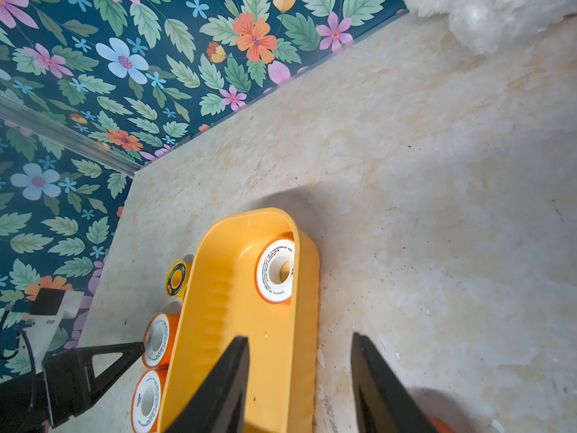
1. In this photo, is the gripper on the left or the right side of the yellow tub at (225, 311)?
right
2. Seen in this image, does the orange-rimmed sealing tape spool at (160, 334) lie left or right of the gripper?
left
